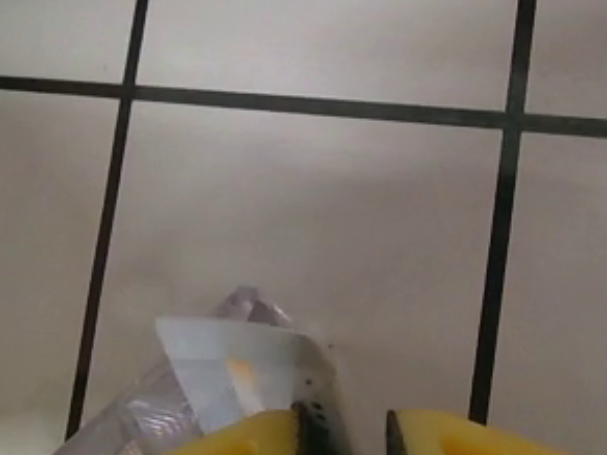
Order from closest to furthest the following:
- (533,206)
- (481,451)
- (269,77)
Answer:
(481,451), (533,206), (269,77)

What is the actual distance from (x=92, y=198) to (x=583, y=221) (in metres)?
0.12

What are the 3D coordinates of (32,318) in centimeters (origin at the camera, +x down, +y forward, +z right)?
(2.4, 22.0, -7.1)

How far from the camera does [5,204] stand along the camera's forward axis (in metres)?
0.23

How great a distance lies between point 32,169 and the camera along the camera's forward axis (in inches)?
8.80

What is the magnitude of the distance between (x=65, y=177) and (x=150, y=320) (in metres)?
0.05

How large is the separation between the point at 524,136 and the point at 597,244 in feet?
0.09

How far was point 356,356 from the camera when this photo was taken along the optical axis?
0.18m

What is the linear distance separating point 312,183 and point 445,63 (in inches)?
1.60

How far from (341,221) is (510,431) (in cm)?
5.7

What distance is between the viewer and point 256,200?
7.68 inches

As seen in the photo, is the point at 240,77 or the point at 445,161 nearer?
the point at 445,161

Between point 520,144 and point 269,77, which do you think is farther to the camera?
point 269,77

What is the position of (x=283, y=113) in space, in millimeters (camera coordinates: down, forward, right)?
(-27, 194, -5)

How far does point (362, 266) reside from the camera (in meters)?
0.18

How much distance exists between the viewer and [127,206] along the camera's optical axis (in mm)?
210

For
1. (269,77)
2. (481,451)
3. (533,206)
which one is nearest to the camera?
(481,451)

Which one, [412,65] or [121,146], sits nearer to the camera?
[412,65]

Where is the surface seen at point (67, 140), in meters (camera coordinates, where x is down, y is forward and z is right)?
(-0.023, 0.219, -0.063)

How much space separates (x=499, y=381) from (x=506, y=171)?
1.70 inches

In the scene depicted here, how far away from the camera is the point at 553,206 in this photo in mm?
167

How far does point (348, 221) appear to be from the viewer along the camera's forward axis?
18.5 centimetres

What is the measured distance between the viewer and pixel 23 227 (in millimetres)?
223
